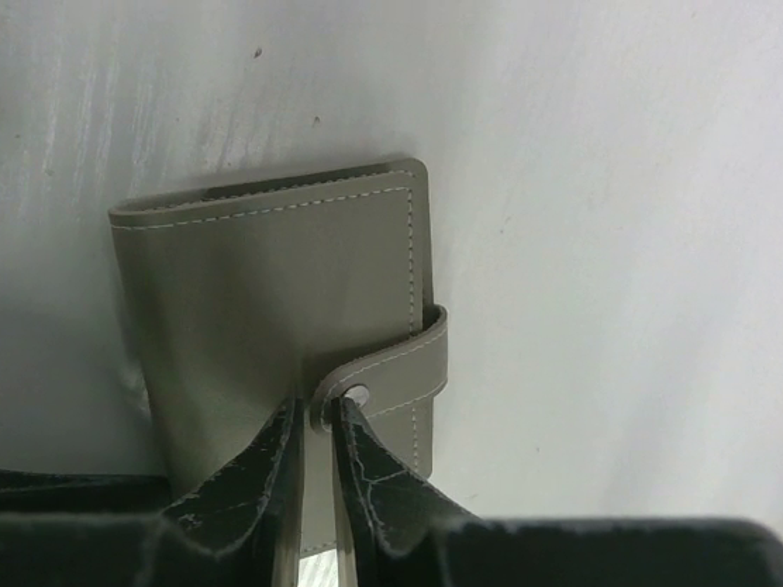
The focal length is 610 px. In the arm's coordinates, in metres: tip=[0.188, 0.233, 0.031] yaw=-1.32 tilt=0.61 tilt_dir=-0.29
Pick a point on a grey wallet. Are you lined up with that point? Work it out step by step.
Grey wallet: at (278, 275)
Spot straight below the gripper: (311, 401)
Offset right in the image ~ -0.006 m
Offset up in the image ~ 0.032 m
Image right, in the arm's axes = (cos(yaw), sin(yaw)) = (cos(-1.32), sin(-1.32)) = (0.248, -0.969)
Image up, in the arm's axes = (-sin(yaw), cos(yaw)) = (0.969, 0.248)
Move = offset right * image right + offset up * image up = -0.006 * (0.248, -0.969) + 0.032 * (0.969, 0.248) = (0.030, 0.014) m
Goal = tip + move = (0.188, 0.233) + (0.030, 0.014) = (0.218, 0.247) m
Distance to move = sqrt(0.030**2 + 0.014**2) = 0.033 m
Lined up (within 0.02 m)? 0.033 >= 0.02, so no
